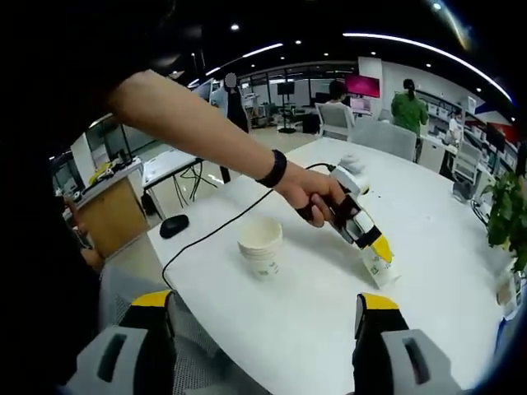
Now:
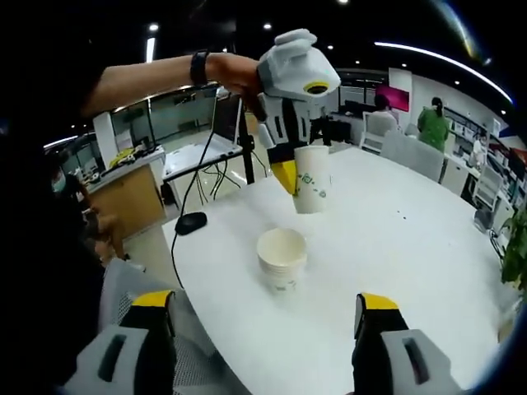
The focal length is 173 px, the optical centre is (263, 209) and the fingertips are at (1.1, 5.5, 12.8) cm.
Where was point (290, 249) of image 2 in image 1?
[268, 233]
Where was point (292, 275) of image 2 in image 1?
[272, 257]
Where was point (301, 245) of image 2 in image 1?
[277, 228]
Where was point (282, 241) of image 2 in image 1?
[259, 227]
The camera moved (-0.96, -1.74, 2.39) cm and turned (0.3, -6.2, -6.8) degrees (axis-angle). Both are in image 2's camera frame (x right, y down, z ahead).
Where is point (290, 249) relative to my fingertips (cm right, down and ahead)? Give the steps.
In image 1: (268, 233)
Lens distortion: too large to triangulate
Depth ≈ 25.3 cm
Right of the camera ≈ 4.0 cm
Down from the camera ≈ 6.1 cm
From the fingertips = (right, down, depth) - fingertips = (4.0, 6.1, 25.3) - (1.1, 5.5, 12.8) = (2.9, 0.6, 12.5) cm
If I closed now, would that point be between the fingertips? no
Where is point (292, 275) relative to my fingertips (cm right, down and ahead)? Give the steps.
In image 1: (272, 257)
Lens distortion: too large to triangulate
Depth ≈ 24.4 cm
Right of the camera ≈ 4.4 cm
Down from the camera ≈ 9.9 cm
From the fingertips = (right, down, depth) - fingertips = (4.4, 9.9, 24.4) - (1.1, 5.5, 12.8) = (3.3, 4.4, 11.6) cm
If I closed now, would that point be between the fingertips? no
